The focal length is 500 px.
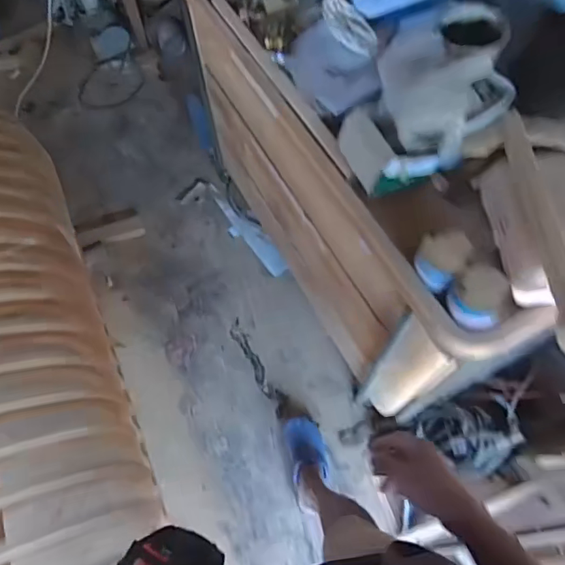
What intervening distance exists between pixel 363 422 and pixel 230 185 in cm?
90.6

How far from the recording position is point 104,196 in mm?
1745

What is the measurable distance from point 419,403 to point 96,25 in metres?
1.923

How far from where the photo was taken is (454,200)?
0.827 metres

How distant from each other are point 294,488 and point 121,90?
1.617 meters

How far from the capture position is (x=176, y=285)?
1655 mm

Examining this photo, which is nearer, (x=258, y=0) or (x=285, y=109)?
(x=285, y=109)

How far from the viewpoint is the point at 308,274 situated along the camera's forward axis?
4.444ft

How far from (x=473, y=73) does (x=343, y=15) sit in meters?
0.349

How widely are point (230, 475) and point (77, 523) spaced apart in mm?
464

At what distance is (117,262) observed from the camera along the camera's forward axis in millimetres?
1677

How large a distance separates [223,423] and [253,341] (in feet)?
0.872

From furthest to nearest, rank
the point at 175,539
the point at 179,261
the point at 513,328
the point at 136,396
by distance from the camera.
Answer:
the point at 179,261
the point at 136,396
the point at 513,328
the point at 175,539

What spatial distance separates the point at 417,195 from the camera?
0.846 metres

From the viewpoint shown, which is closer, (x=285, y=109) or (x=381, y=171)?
(x=381, y=171)

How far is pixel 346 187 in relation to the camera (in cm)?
80.6

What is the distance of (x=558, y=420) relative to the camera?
1.344 meters

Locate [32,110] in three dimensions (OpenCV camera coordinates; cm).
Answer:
(-100.3, -69.0, 187.0)

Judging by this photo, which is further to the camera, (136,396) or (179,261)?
(179,261)

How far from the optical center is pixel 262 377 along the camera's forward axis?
1.525m

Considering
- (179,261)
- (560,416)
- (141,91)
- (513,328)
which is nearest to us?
(513,328)

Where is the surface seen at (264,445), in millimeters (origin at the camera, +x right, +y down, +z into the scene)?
(-58, 468, 1440)

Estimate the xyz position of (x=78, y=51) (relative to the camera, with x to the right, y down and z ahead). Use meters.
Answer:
(-0.839, -0.942, 1.928)
